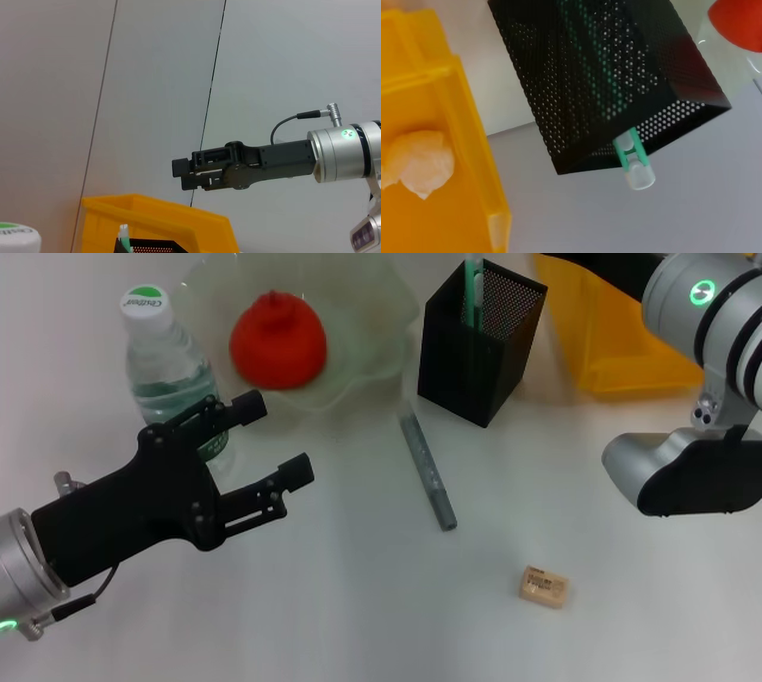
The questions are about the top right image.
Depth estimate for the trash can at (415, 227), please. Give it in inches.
13.0in
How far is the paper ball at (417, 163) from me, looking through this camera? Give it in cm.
30.4cm
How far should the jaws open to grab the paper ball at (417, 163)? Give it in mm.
48mm
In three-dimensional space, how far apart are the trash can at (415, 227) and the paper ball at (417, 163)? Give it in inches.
2.3in
